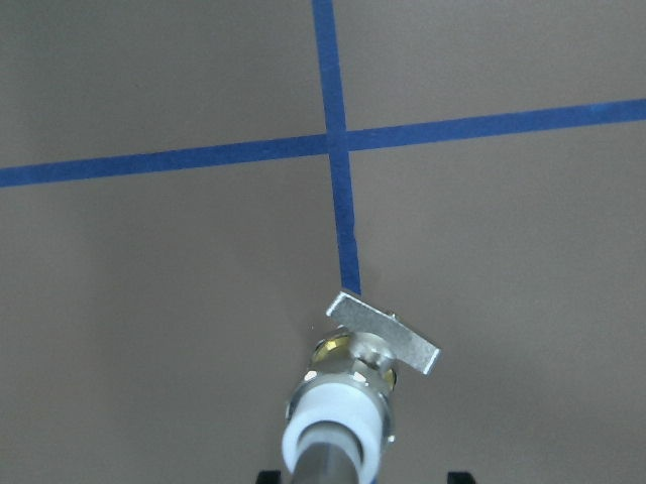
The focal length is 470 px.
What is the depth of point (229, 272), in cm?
24.6
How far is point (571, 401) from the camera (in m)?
0.24
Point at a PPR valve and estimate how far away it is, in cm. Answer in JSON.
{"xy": [339, 431], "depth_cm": 16.3}
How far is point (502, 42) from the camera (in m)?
0.22
